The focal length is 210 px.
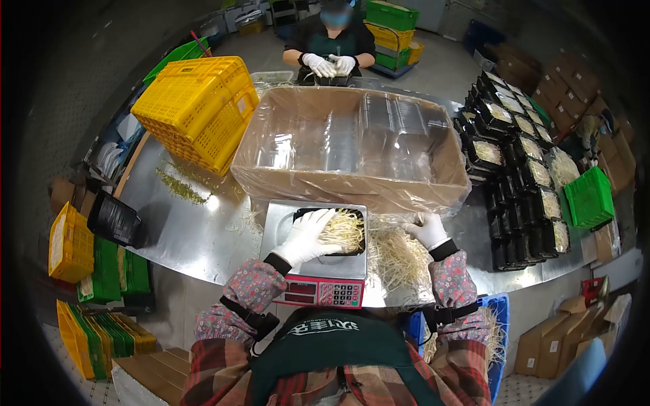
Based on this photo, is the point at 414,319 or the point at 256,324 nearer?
the point at 256,324

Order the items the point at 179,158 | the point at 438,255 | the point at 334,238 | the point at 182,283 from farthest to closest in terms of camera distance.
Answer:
1. the point at 182,283
2. the point at 179,158
3. the point at 334,238
4. the point at 438,255

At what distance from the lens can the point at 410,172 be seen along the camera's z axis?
0.765m

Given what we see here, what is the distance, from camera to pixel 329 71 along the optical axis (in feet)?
2.571

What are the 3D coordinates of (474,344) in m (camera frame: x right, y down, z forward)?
(0.252, 0.255, 0.237)

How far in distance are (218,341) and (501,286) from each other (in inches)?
37.46

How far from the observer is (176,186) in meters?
0.749

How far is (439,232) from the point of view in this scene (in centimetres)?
40.2

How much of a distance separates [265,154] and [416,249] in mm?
658

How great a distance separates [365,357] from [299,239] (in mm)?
289

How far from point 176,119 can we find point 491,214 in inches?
47.50

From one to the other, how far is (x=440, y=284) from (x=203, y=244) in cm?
76.0

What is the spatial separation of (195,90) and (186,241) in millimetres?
555

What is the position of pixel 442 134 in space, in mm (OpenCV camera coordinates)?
(432, -260, 713)

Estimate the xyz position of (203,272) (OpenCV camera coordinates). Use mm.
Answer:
(-460, 253, 602)

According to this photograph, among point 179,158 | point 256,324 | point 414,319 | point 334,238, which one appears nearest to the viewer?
point 256,324

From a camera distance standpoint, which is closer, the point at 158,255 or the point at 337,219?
the point at 337,219

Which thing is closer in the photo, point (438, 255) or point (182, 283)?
point (438, 255)

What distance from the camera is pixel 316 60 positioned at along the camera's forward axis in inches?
30.87

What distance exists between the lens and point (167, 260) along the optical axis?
611 mm

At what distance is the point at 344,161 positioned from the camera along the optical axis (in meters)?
0.778

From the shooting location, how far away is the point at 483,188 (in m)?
0.760

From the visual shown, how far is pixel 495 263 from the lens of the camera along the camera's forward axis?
0.625 m
